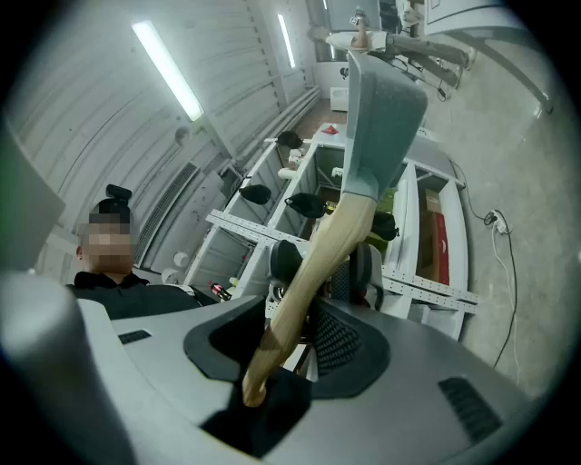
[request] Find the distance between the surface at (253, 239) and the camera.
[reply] 85.0 centimeters
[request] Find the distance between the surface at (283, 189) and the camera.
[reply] 174.9 centimeters
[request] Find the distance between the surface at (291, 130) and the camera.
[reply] 258.2 centimeters
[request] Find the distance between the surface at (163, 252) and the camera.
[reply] 120.1 centimeters
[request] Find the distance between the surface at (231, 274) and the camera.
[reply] 130.2 centimeters
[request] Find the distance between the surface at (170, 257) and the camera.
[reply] 127.5 centimeters
